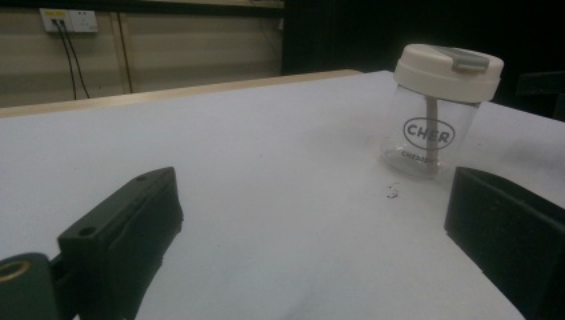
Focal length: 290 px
(1) Is pixel (x=497, y=40) nearer to the point the photo was taken from than the jar located at (x=440, y=114)? Reply YES or NO.
Solution: NO
(2) Camera-to-pixel (x=308, y=15) range? Answer in a sentence.
Solution: From the viewpoint of this photo, pixel (x=308, y=15) is 148.6 cm away.
(3) Pixel (x=284, y=104) — depth? Answer in a sentence.
Solution: From the viewpoint of this photo, pixel (x=284, y=104) is 42.4 cm away.
(4) Depth of pixel (x=81, y=72) from the viewer? Answer in a sentence.
Solution: Pixel (x=81, y=72) lies at roughly 121.7 cm from the camera.
(5) From the camera's point of view, is pixel (x=496, y=106) or pixel (x=168, y=32) farther away? Answer in a sentence.
Solution: Between pixel (x=496, y=106) and pixel (x=168, y=32), the one that lies farther from the camera is pixel (x=168, y=32).
(6) I need the actual distance from pixel (x=308, y=15) to the jar located at (x=440, y=114), not the on-screen one. Answer in a sentence.
Solution: Pixel (x=308, y=15) and the jar located at (x=440, y=114) sit about 142.3 cm from each other.
(7) Less than 10 cm from the camera: is that where pixel (x=444, y=187) is? Reply YES or NO.
Solution: NO
